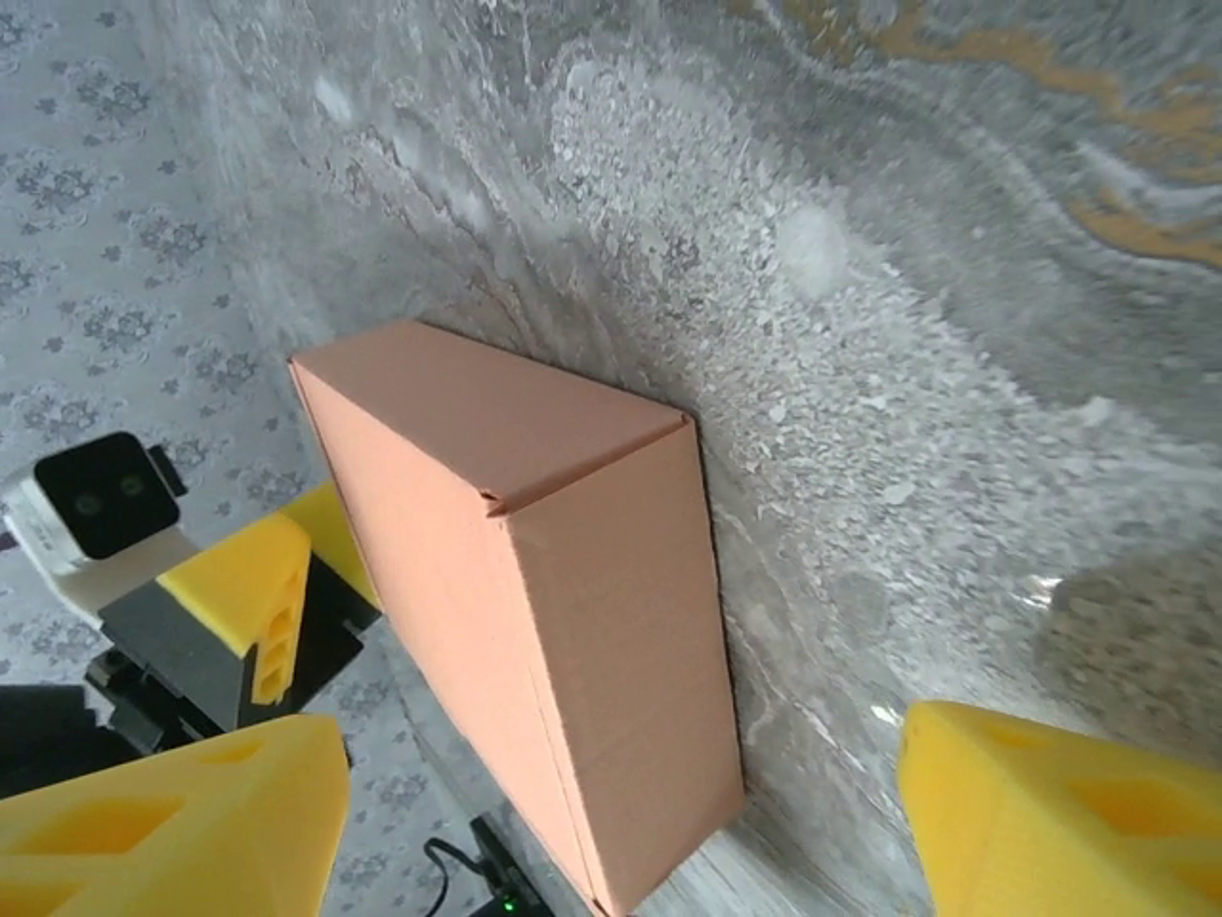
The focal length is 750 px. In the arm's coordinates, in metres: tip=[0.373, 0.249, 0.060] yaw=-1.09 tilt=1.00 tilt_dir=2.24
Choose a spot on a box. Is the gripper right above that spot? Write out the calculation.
Box: at (533, 610)
Spot straight below the gripper: (870, 594)
Offset right in the picture ≈ -0.031 m
Offset up in the picture ≈ -0.006 m
Picture right, in the arm's axes = (cos(yaw), sin(yaw)) = (cos(-1.09), sin(-1.09)) = (0.462, -0.887)
Picture up, in the arm's axes = (-sin(yaw), cos(yaw)) = (0.887, 0.462)
Move = offset right × picture right + offset up × picture up = -0.031 × (0.462, -0.887) + (-0.006) × (0.887, 0.462) = (-0.020, 0.025) m
New position = tip + move = (0.373, 0.249) + (-0.020, 0.025) = (0.353, 0.274) m
Distance to move = √((-0.020)² + 0.025²) = 0.032 m
Lined up (within 0.02 m)? 0.032 ≥ 0.02, so no
